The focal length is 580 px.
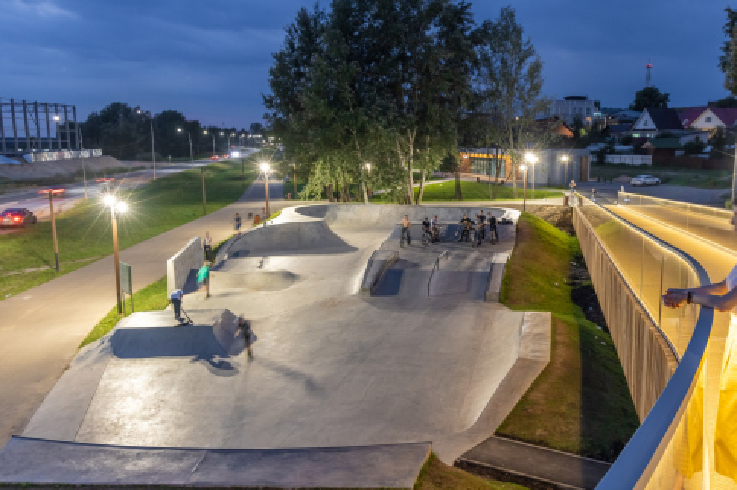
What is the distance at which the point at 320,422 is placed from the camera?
470 inches

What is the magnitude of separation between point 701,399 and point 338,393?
10930 mm

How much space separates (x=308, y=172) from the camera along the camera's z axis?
48852 millimetres

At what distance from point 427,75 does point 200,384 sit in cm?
3215

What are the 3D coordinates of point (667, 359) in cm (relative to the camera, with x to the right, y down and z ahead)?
(313, 120, 578)

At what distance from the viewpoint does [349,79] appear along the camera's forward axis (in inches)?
1585

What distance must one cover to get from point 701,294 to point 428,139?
39.7 metres

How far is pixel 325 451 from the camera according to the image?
8963 millimetres

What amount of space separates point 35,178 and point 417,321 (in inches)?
3043

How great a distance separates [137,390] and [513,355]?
897 centimetres

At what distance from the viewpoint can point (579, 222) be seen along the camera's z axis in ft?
93.4

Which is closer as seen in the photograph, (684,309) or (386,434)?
(684,309)

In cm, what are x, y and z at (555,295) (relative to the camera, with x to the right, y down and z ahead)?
(687, 188, 2073)

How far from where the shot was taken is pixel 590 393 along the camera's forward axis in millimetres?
11279

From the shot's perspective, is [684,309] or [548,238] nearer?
[684,309]

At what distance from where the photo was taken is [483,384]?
13.4 metres

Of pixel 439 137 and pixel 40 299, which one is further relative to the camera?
pixel 439 137

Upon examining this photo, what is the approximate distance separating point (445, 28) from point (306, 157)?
14182mm

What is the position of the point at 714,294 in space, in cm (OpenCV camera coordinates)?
(213, 30, 338)

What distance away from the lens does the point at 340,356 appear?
15630 millimetres

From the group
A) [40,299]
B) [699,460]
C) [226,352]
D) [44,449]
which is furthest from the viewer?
[40,299]

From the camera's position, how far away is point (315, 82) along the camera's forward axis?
39.8 meters

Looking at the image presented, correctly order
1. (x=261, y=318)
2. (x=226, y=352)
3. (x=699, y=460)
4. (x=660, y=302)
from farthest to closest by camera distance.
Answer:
(x=261, y=318), (x=226, y=352), (x=660, y=302), (x=699, y=460)
